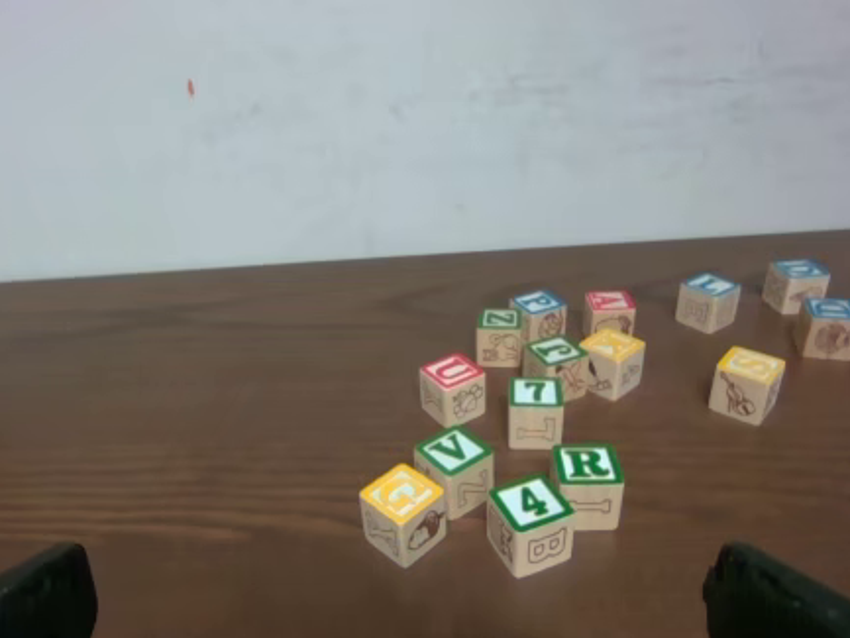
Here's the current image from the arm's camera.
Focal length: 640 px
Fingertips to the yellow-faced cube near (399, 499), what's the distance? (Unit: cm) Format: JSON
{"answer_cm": 20.4}

